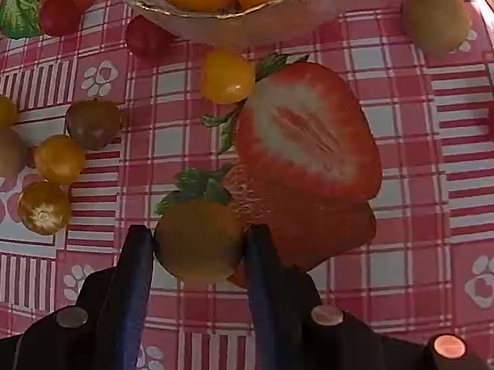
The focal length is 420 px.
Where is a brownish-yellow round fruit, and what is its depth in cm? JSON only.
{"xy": [197, 235], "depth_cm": 11.7}
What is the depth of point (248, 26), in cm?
12.4
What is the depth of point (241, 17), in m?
0.12
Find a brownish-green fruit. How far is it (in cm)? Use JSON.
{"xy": [2, 150], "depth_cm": 17.4}
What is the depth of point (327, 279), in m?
0.13
